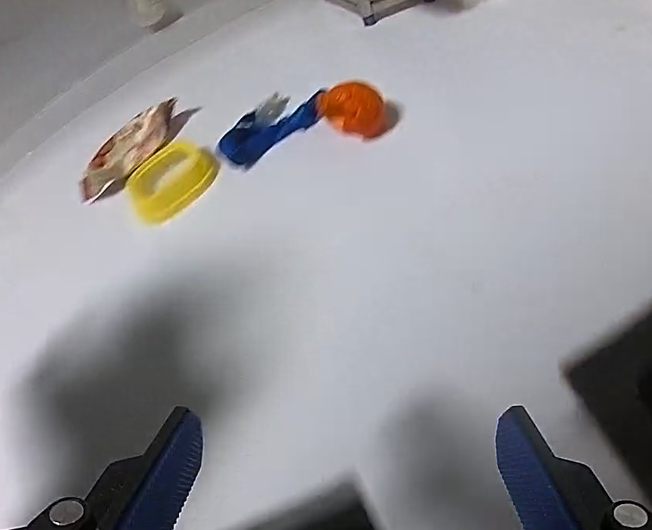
distance the spot at (163, 238) and the spot at (223, 232)
a. 0.028 m
b. 0.053 m
c. 0.099 m
b.
Which has the larger depth value, the spot at (163, 238) or the spot at (293, 385)?
a. the spot at (293, 385)
b. the spot at (163, 238)
b.
The spot at (471, 470) — depth?
a. 0.079 m
b. 0.038 m
c. 0.165 m
c.
